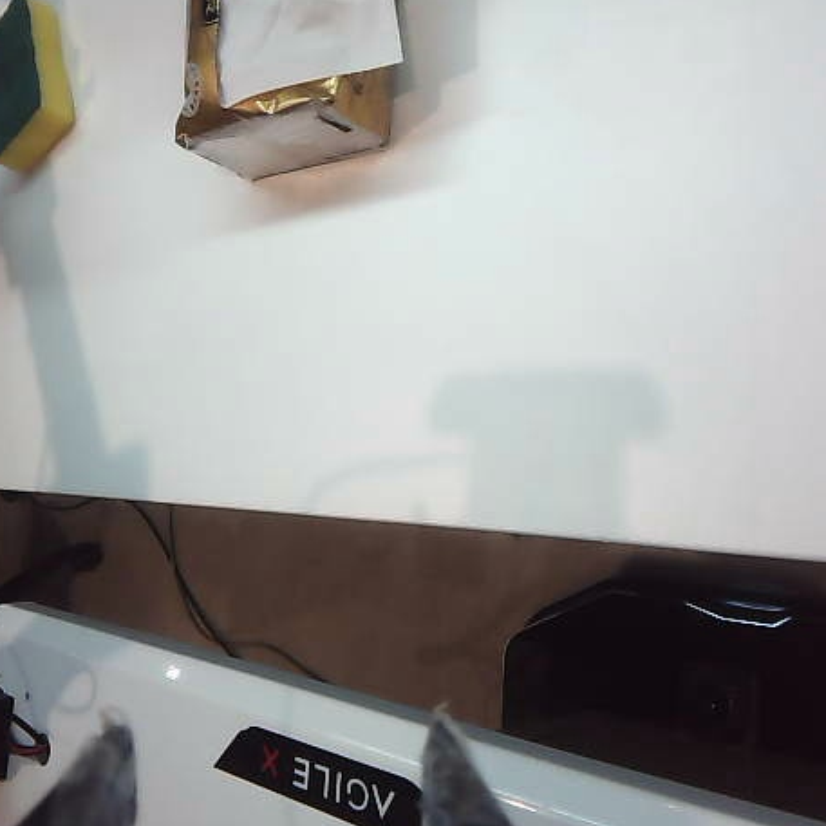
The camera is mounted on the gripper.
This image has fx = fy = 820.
- the tissue pack separation from fingertips: 12.4 inches
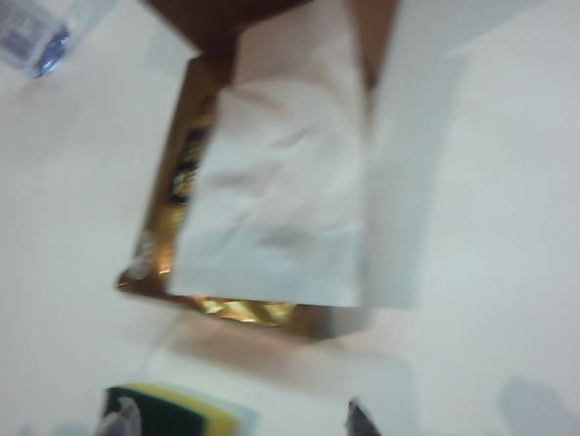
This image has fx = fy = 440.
- the box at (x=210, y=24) separation from fingertips: 7.8 inches
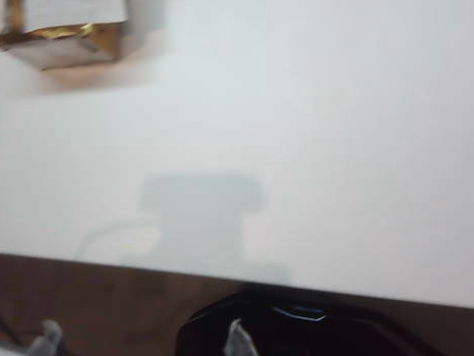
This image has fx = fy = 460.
- the box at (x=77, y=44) separation from fingertips: 12.6 inches
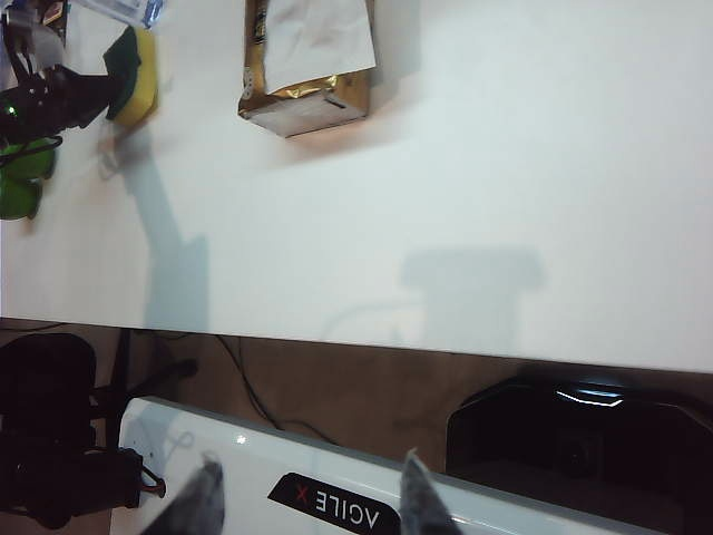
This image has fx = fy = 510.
- the tissue pack separation from fingertips: 12.5 inches
